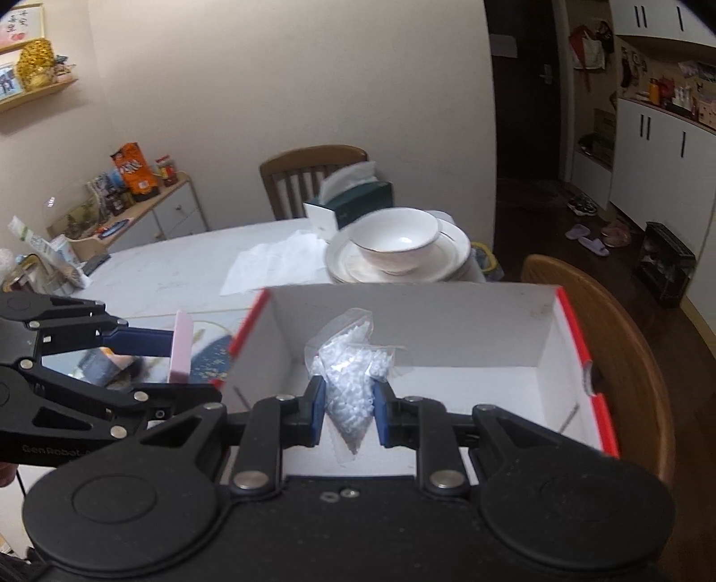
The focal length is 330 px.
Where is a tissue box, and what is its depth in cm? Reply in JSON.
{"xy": [329, 217], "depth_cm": 53.3}
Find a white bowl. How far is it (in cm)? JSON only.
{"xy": [394, 239], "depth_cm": 43.3}
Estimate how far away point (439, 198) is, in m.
1.255
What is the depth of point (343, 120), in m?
1.089
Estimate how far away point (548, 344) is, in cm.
27.4
